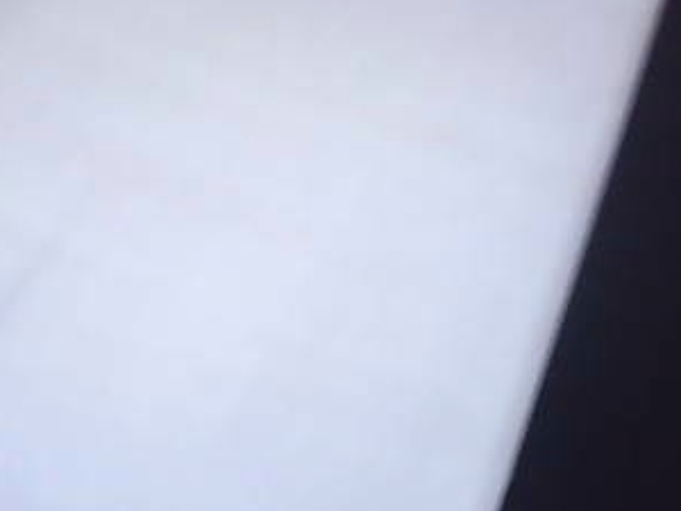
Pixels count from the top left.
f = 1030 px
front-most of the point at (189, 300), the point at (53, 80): point at (189, 300)
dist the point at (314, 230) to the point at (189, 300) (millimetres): 31
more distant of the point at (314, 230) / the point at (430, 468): point at (314, 230)
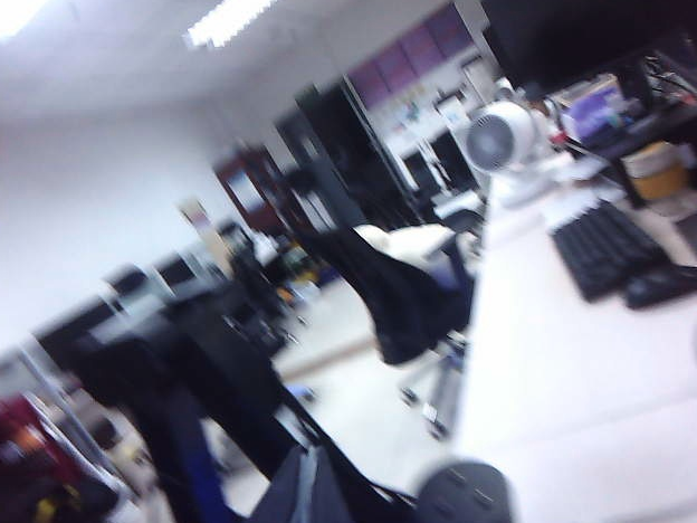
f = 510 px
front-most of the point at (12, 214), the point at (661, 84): point at (661, 84)
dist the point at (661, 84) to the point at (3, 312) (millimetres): 3369
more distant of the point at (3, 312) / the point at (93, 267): point at (93, 267)
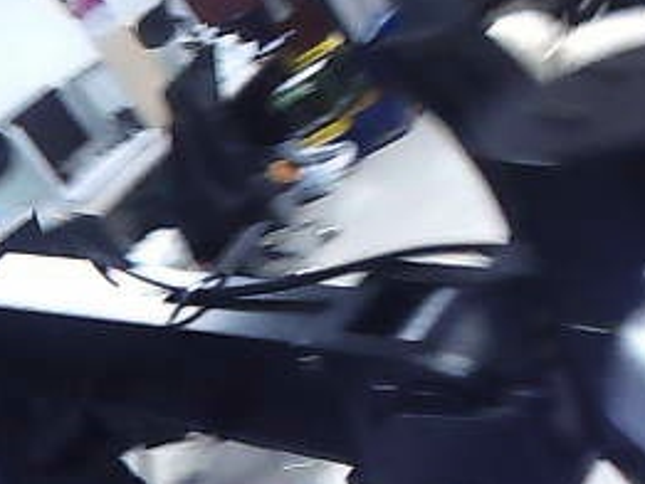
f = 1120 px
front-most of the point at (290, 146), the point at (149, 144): point at (149, 144)
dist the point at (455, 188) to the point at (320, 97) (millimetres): 1134
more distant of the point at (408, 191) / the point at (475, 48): point at (408, 191)
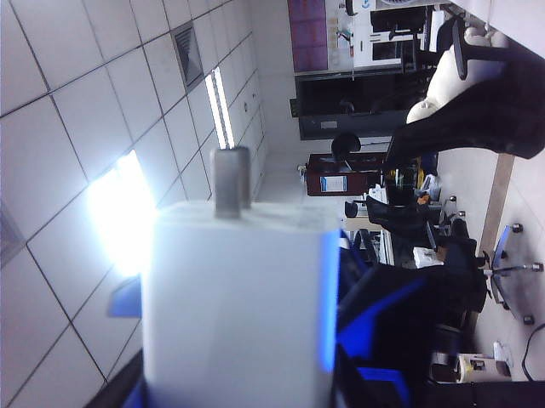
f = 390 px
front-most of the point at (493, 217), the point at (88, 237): point at (88, 237)
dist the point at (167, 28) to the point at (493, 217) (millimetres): 3034
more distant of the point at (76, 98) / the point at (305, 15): point at (305, 15)
